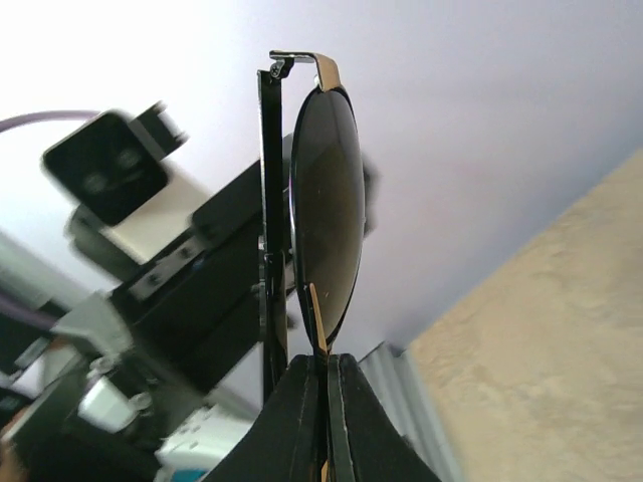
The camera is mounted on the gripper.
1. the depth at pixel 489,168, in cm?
64.1 centimeters or so.
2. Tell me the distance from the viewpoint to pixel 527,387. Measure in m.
0.473 meters or so.
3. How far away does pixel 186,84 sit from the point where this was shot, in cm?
Close to 56.9 centimeters.
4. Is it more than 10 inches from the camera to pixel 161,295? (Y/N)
N.
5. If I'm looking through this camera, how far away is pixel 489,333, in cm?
About 57.3 centimeters from the camera.
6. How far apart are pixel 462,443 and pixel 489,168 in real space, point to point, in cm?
Estimated: 41.4 centimeters.
